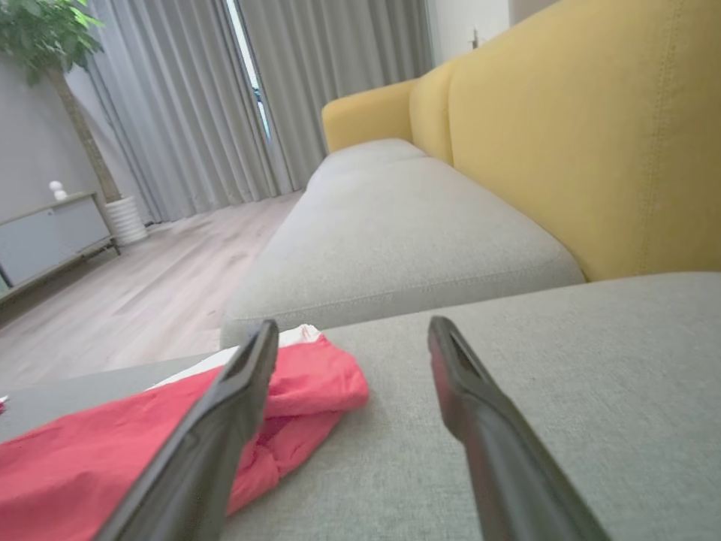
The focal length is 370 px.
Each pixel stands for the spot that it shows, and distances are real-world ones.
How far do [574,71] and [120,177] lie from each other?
3790mm

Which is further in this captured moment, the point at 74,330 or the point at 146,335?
the point at 74,330

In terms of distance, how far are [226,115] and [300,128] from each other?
0.65m

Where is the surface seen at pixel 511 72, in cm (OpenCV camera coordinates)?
(29.7, -38.8, 76.4)

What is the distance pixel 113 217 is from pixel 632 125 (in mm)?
3253

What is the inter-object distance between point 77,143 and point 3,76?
0.62m

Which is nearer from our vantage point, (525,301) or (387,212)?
(525,301)

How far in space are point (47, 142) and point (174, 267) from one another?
1.64 m

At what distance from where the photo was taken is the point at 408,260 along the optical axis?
0.56 meters

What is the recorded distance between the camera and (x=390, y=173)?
117.6cm

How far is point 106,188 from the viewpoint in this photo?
290.0 centimetres

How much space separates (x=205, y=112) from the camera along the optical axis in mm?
3351

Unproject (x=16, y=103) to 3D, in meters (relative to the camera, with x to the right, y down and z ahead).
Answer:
(-2.373, -1.163, 2.481)

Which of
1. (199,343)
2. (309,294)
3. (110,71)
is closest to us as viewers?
(309,294)

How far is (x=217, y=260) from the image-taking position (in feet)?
6.66

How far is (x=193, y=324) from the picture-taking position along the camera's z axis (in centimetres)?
133.6

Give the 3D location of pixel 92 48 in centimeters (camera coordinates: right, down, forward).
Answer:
(-188.3, -156.1, 258.9)

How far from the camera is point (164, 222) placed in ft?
11.84

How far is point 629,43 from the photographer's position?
42.7 cm

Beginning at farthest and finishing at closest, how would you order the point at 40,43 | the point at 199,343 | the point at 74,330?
the point at 40,43
the point at 74,330
the point at 199,343

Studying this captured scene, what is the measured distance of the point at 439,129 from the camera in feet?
4.99

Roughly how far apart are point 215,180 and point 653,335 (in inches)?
148.30

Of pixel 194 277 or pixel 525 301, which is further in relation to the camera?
pixel 194 277
